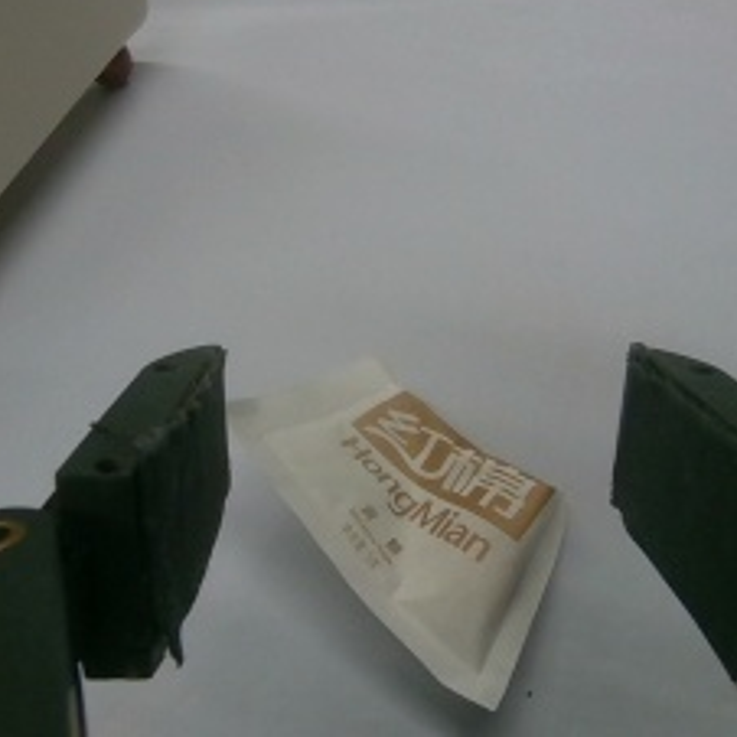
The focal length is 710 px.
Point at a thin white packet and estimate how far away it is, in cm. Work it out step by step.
Location: (432, 523)
Endpoints: (300, 386), (533, 619)
Span in the image = √((533 − 300)² + (619 − 386)²) = 330 px
Physical span ≈ 6.5 cm
Depth = focal length × physical span / span in the image = 710 × 6.5 / 330 = 14.0 cm
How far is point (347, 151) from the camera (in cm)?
22.3
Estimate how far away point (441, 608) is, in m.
0.121
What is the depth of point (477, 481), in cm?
13.7
